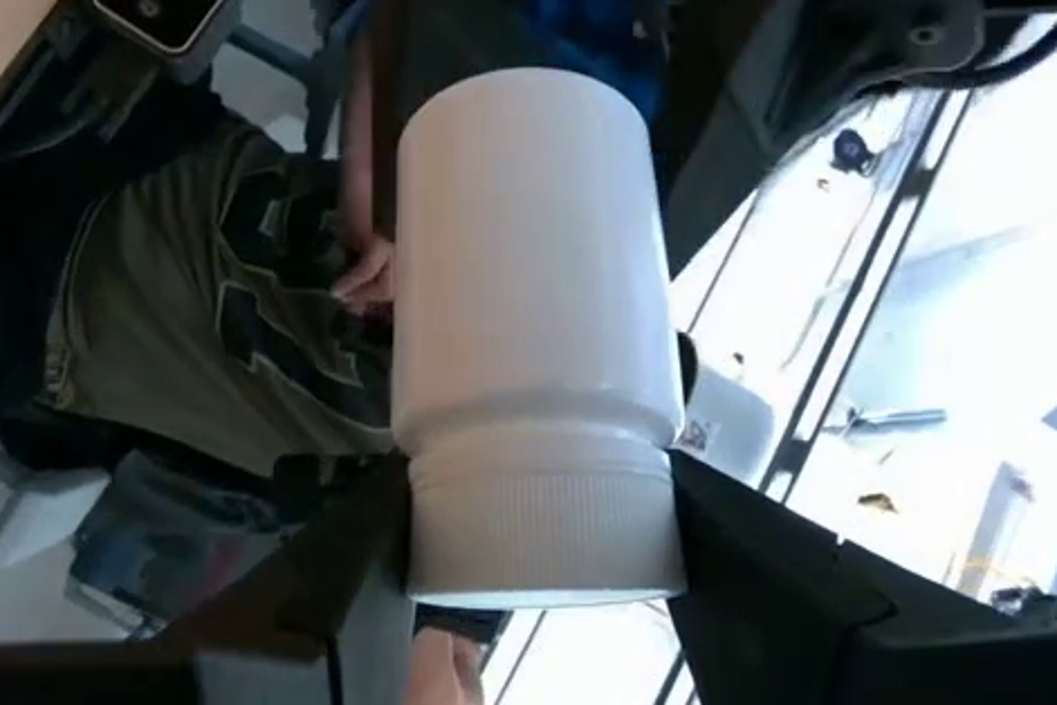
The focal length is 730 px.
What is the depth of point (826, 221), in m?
2.983
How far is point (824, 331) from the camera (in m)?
2.890
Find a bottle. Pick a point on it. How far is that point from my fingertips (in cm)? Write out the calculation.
Where the fingertips would meet: pixel (526, 476), depth ~ 11.0 cm
Bottle: pixel (532, 319), depth ~ 9.2 cm
Forward = object depth - fingertip depth = 9.2 - 11.0 = -1.8 cm
Right of the fingertips ~ -0.1 cm
Down from the fingertips ~ -2.3 cm
Distance = sqrt(forward**2 + right**2 + down**2) = sqrt((-1.8)**2 + (-0.1)**2 + (-2.3)**2) = 2.9 cm
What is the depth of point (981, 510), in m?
2.471
